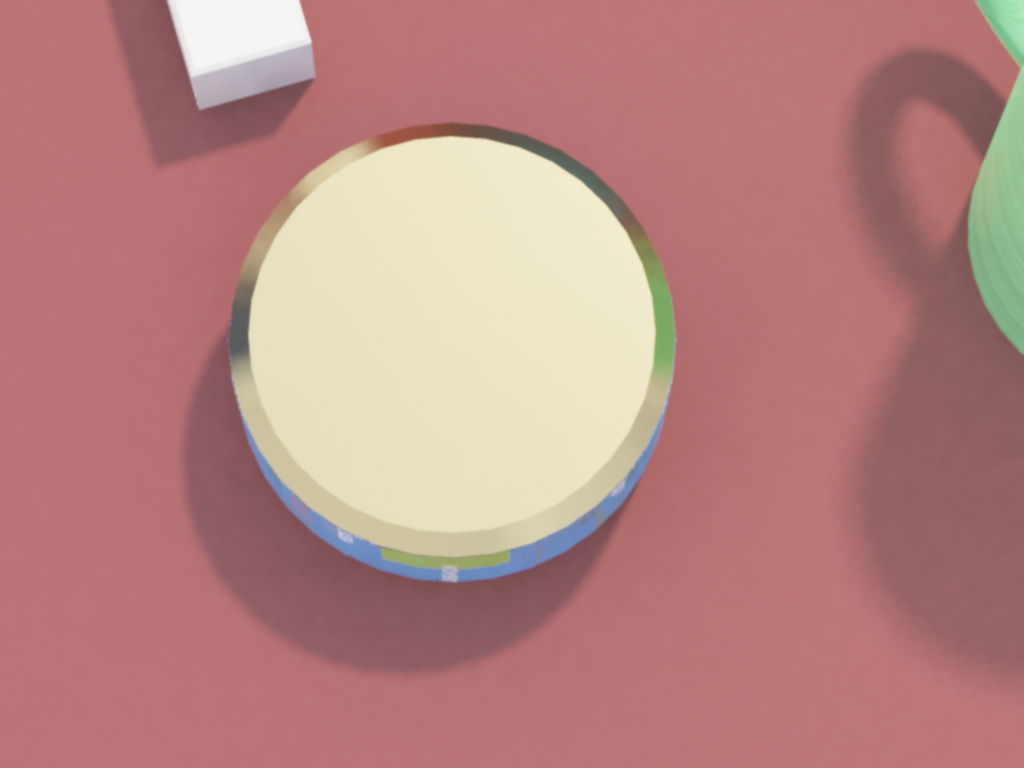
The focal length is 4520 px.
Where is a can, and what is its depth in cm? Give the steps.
Position in the image: (452, 351)
Endpoints: (433, 580), (468, 124)
Span in the image = sqrt((468 - 433)^2 + (580 - 124)^2) = 457 px
Physical span: about 8.8 cm
Depth = focal length * physical span / span in the image = 4520 * 8.8 / 457 = 87.0 cm
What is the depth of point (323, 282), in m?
0.859
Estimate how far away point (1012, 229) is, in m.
0.844
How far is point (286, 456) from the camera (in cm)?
85.3
